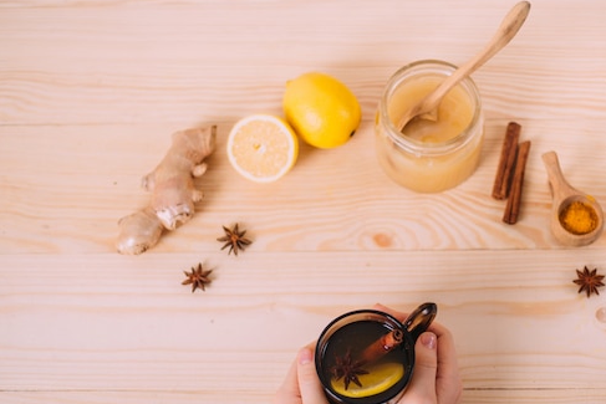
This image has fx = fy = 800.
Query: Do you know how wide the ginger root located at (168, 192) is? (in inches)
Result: 2 inches.
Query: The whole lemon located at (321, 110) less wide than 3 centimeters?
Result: No.
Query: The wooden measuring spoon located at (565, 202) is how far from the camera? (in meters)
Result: 0.68 meters.
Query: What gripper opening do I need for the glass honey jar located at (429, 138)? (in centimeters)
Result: 9 centimeters.
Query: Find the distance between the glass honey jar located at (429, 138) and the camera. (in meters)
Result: 0.69 meters.
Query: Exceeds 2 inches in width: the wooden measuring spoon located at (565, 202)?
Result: No.
